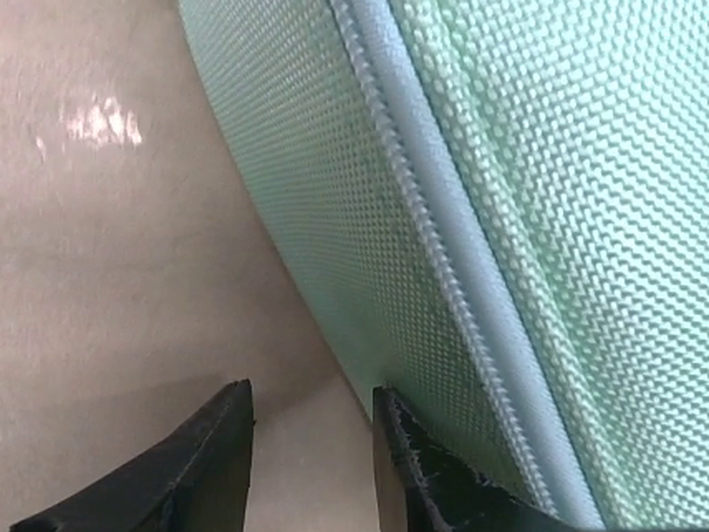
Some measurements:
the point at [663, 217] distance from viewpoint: 9.6cm
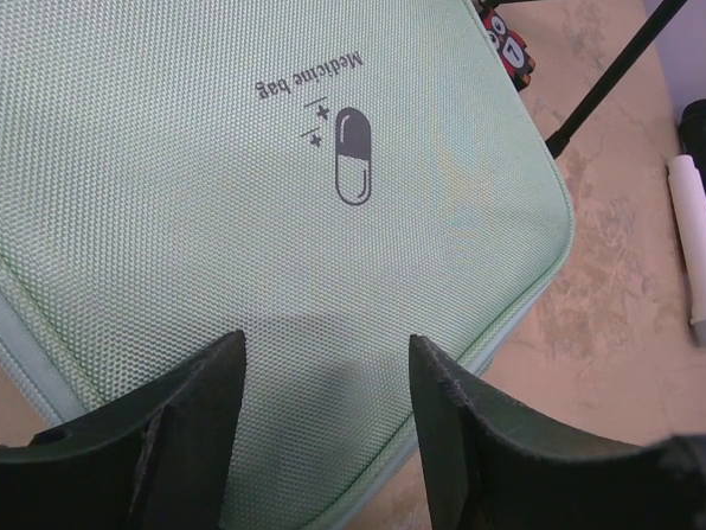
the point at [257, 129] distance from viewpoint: 15.6cm
